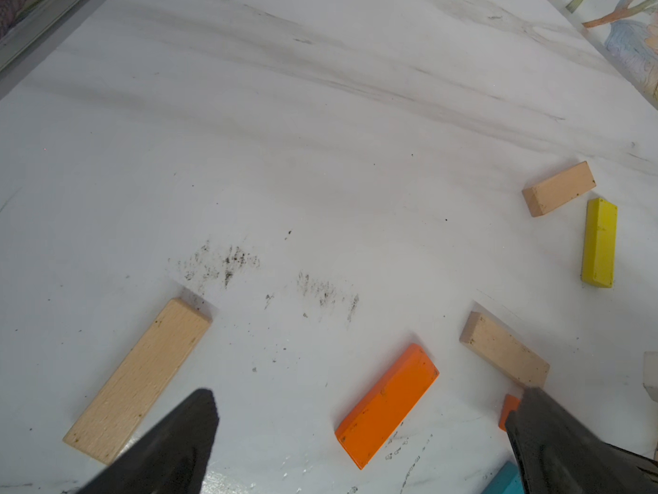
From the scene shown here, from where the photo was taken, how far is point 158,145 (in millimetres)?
245

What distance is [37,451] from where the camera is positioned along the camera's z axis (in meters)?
0.216

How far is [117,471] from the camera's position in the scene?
0.074m

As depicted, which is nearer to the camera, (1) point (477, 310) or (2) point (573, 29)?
(1) point (477, 310)

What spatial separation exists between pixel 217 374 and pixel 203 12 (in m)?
0.260

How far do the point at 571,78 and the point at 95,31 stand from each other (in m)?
0.470

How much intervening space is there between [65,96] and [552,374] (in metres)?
0.454

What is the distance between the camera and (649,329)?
12.82 inches

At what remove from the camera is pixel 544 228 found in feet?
1.014

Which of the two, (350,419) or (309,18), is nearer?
(350,419)

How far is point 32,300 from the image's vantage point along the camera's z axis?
223 millimetres

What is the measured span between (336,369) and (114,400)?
0.457 feet

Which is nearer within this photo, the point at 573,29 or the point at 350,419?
the point at 350,419

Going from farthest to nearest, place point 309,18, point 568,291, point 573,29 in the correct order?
1. point 573,29
2. point 568,291
3. point 309,18

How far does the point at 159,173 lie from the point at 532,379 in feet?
1.131

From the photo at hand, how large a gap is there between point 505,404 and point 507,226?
156 millimetres

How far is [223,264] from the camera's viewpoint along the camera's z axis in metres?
0.246

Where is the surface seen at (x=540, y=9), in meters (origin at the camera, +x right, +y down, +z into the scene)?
(0.255, -0.269, 0.340)

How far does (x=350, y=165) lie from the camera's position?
0.273 m

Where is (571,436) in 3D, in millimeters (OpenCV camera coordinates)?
(57, 41, 70)

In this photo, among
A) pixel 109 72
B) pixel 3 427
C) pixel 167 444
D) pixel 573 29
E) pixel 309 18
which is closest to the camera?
pixel 167 444

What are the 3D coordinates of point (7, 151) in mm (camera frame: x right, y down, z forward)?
(-202, -58, 228)

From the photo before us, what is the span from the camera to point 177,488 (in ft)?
0.294
